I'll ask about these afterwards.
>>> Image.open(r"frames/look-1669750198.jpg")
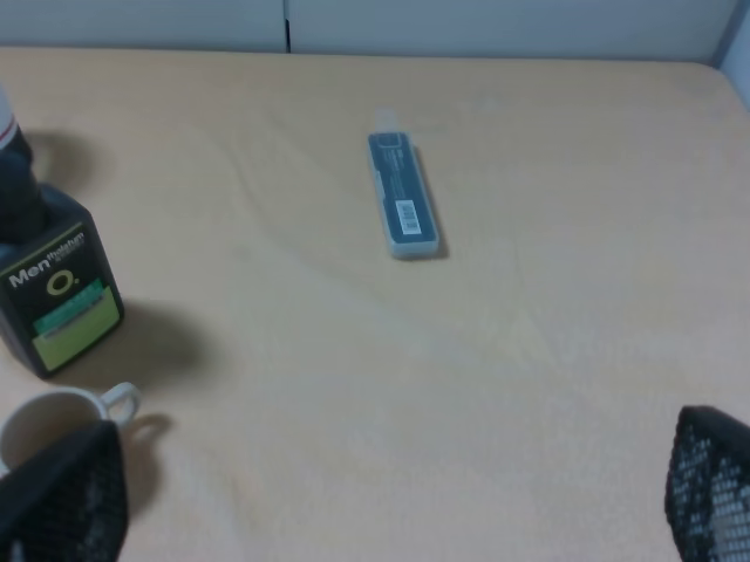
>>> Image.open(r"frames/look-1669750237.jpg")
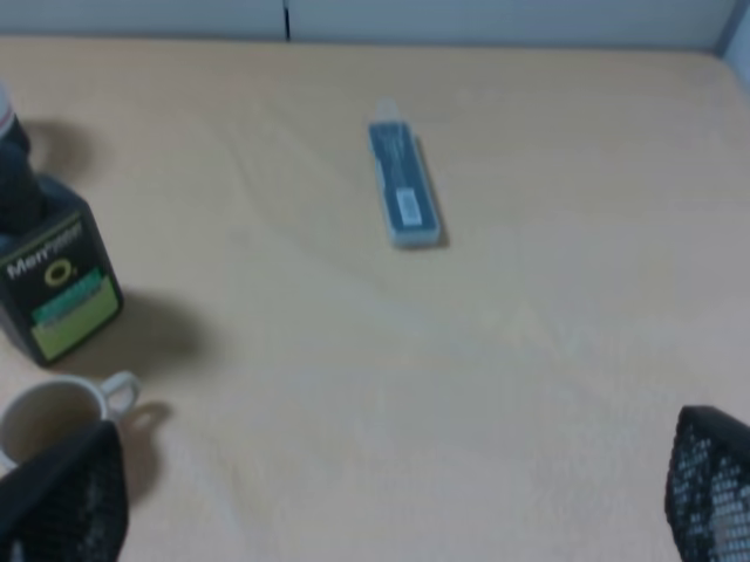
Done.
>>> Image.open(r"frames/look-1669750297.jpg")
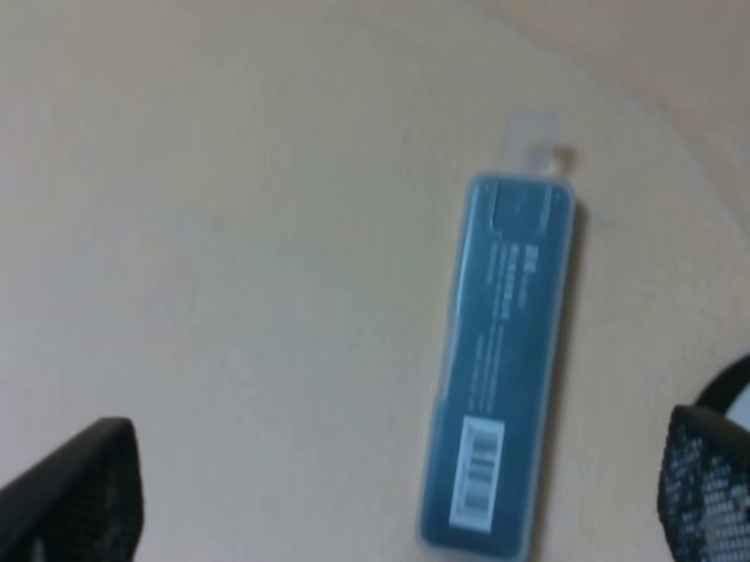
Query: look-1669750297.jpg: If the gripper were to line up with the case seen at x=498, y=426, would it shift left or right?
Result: right
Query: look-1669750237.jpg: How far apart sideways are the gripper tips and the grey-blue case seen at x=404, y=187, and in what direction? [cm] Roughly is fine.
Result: right 3 centimeters
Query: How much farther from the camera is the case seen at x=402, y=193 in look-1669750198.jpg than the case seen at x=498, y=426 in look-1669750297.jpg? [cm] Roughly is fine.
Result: 31 centimeters
